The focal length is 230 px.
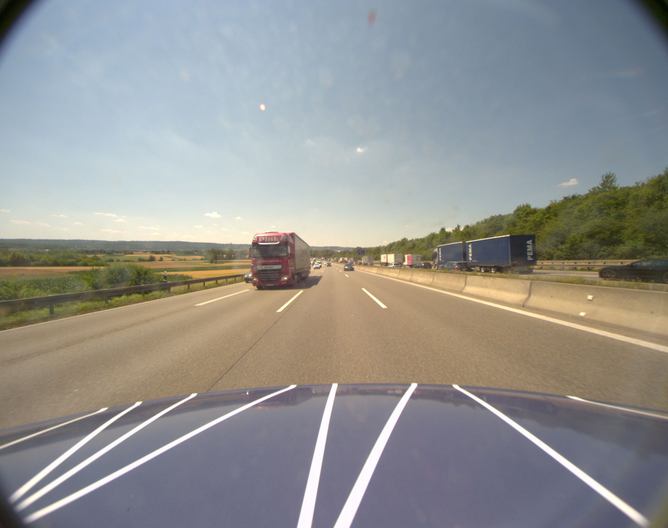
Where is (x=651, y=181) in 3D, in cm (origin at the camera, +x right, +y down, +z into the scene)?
(4175, -1124, 3094)

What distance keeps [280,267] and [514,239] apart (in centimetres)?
2286

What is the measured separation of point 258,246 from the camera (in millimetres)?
15363

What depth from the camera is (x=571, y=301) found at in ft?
19.4

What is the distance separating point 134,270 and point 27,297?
5.67 meters

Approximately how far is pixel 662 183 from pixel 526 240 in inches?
909

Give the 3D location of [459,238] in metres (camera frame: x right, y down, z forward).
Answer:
(40.87, -9.33, 77.11)

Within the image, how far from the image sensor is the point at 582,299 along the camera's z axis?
18.6ft

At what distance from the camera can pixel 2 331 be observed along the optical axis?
6697mm

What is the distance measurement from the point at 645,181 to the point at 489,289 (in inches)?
1922

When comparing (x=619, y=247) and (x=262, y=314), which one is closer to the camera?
(x=262, y=314)

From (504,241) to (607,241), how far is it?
2181 cm

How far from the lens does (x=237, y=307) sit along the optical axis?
32.0 feet

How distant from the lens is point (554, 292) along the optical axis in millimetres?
6416

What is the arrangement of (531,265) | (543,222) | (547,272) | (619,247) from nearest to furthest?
1. (531,265)
2. (547,272)
3. (619,247)
4. (543,222)

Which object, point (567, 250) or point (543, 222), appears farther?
point (543, 222)

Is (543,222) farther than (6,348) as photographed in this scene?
Yes

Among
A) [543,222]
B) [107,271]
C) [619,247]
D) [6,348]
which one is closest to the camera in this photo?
[6,348]

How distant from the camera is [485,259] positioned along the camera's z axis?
1078 inches

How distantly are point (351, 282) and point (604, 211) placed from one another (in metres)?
42.7

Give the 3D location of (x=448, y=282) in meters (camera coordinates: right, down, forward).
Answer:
(5.91, 0.81, 12.26)

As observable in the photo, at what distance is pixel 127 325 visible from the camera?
7.18 m

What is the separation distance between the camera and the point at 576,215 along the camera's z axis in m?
38.9
